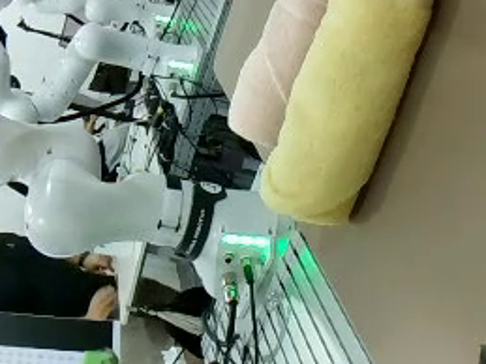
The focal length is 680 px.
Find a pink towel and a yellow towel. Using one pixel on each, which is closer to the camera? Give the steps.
Pink towel: pixel (269, 70), depth ≈ 65.9 cm
Yellow towel: pixel (344, 98), depth ≈ 50.0 cm
Comparison: 50.0 < 65.9
Answer: yellow towel
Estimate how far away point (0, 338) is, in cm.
132.9
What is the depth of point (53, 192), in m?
0.952
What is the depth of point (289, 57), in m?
0.652
